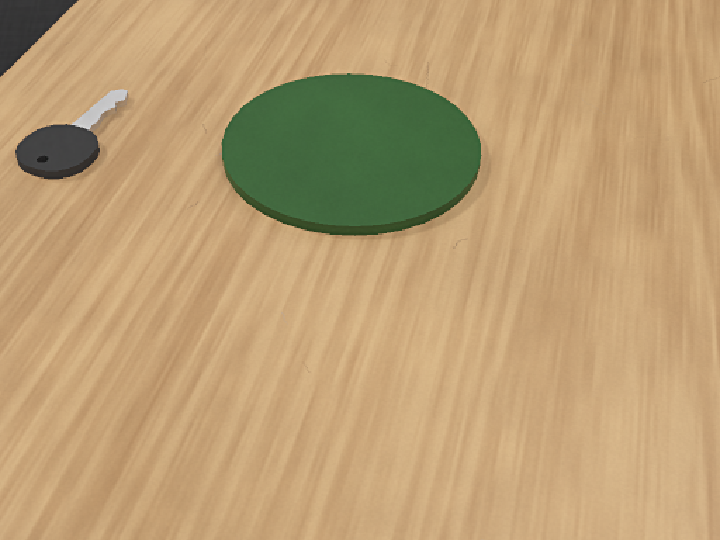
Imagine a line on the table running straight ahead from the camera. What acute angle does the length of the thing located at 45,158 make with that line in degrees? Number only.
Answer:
23
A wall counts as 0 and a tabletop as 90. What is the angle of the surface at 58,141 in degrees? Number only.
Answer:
90
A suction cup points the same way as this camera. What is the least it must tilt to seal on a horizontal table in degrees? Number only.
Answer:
47
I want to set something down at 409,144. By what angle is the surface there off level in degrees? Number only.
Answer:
0
